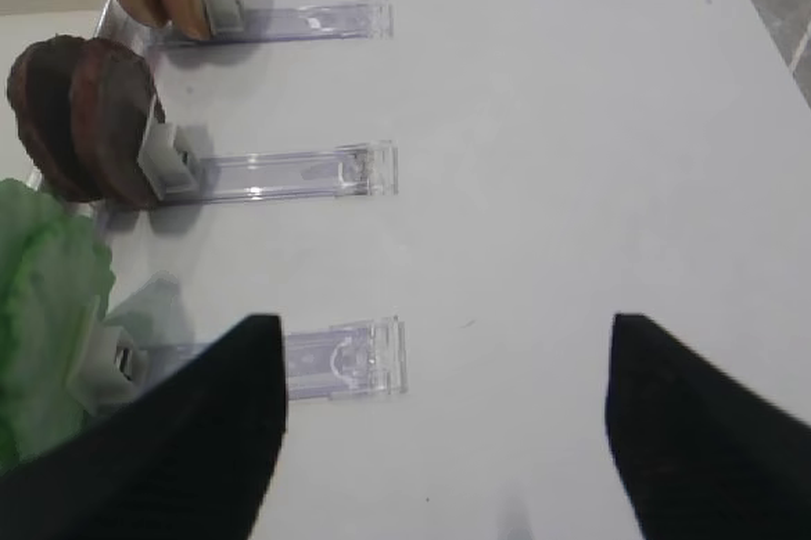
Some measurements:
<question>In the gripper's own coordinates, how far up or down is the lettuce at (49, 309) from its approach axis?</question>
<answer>Go 1.9 inches down.</answer>
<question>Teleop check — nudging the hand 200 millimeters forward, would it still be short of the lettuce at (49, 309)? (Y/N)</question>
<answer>N</answer>
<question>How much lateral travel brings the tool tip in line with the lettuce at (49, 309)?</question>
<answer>Just about 5.4 inches left.</answer>
